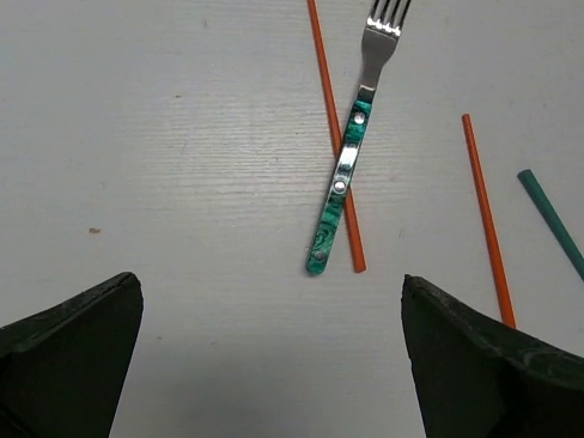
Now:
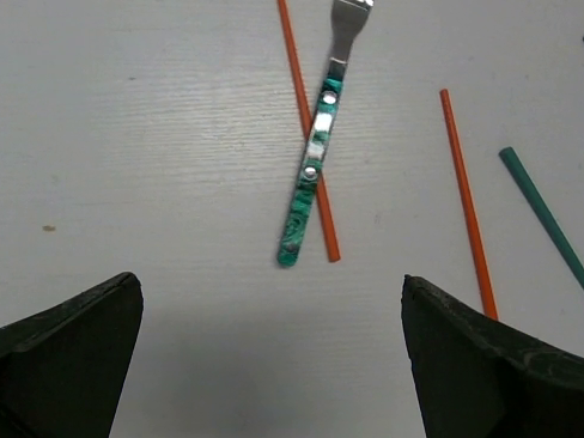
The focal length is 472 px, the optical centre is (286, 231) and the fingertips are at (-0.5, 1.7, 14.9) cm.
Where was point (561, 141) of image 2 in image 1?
[578, 166]
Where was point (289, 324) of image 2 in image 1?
[314, 331]
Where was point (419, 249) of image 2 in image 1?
[441, 263]
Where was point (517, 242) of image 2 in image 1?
[535, 259]
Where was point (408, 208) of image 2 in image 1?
[431, 224]
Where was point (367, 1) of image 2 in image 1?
[396, 32]
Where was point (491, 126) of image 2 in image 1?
[510, 149]
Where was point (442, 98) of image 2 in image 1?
[464, 122]
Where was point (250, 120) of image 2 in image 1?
[285, 137]
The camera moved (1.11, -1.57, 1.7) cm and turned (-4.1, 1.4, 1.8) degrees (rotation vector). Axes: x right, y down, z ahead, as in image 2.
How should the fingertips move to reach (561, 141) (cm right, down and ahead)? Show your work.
Same point in image 1: (578, 166)
Lens distortion: small
Without the rotation = (578, 166) rotated by (4.1, -1.4, -1.8) degrees = (563, 123)
Disparity in y = 123 - 141 = -18 px
Pixels from centre = 123 - 231 = -108 px
Depth = (focal length * move down - pixels from centre * move ahead) / disparity = (472 * (-1.57) - (-108) * 1.7) / (-18) = (-741.04 - (-183.6)) / (-18) = -557.44 / (-18) = 31.0 cm
Right of the camera ~ 18.4 cm
Down from the camera ~ -6.0 cm
From the fingertips = (right, down, depth) - fingertips = (18.4, -6.0, 31.0) - (-0.5, 1.7, 14.9) = (18.9, -7.7, 16.1) cm
Between the fingers? no
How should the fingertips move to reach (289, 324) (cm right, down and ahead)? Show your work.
Same point in image 1: (314, 331)
Lens distortion: small
Without the rotation = (314, 331) rotated by (4.1, -1.4, -1.8) degrees = (305, 295)
Disparity in y = 295 - 324 = -29 px
Pixels from centre = 295 - 231 = 64 px
Depth = (focal length * move down - pixels from centre * move ahead) / disparity = (472 * (-1.57) - 64 * 1.7) / (-29) = (-741.04 - 108.8) / (-29) = -849.84 / (-29) = 29.3 cm
Right of the camera = (x - centre x) * depth / focal length = (289 - 286) * 29.3 / 472 = 0.2 cm
Down from the camera = (y - centre y) * depth / focal length = (324 - 231) * 29.3 / 472 = 5.8 cm
From the fingertips = (right, down, depth) - fingertips = (0.2, 5.8, 29.3) - (-0.5, 1.7, 14.9) = (0.7, 4.1, 14.4) cm
Between the fingers? no
